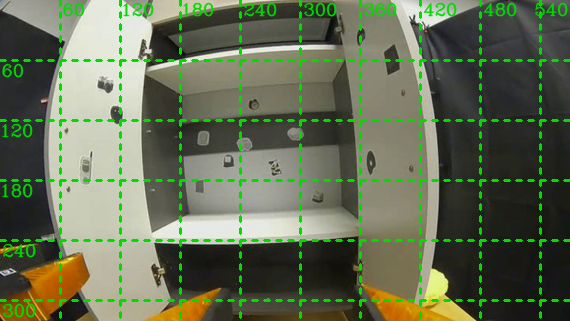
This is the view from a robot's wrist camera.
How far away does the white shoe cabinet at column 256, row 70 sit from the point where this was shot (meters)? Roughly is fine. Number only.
0.59
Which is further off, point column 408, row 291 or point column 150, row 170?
point column 150, row 170
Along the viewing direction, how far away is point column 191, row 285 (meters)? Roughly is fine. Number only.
0.57
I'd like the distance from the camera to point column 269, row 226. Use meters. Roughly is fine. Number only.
0.55
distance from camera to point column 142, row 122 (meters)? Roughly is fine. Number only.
0.49
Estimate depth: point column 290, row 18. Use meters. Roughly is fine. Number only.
0.58
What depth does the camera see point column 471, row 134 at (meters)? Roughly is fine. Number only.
0.86
